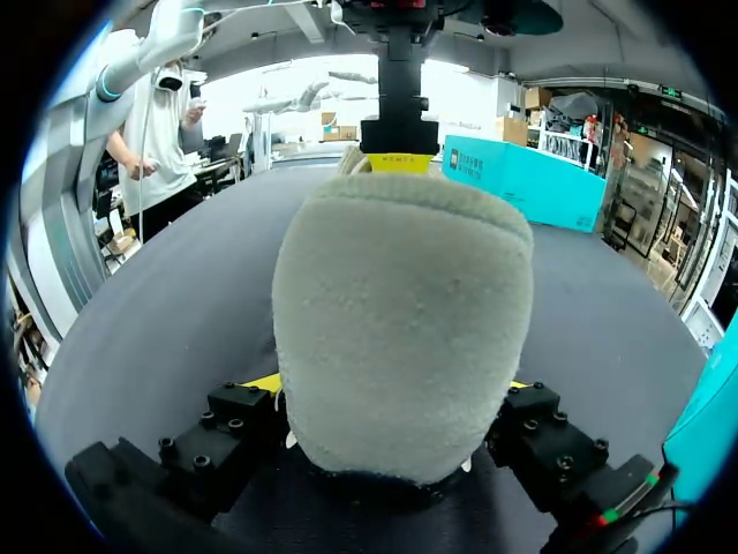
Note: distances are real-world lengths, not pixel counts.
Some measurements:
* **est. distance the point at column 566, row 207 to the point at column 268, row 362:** 54.7 cm
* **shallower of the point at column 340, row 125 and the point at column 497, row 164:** The point at column 497, row 164
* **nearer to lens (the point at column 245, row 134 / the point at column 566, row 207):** The point at column 566, row 207
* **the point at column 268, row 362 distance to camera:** 13.7 cm
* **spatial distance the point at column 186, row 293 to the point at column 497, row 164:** 49.0 cm
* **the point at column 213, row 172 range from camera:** 129.2 cm
